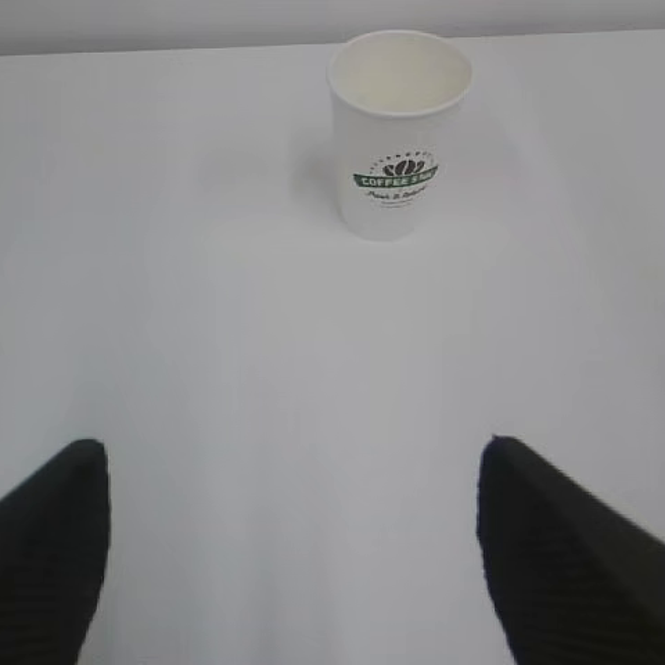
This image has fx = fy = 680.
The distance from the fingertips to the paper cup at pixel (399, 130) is 11 inches.
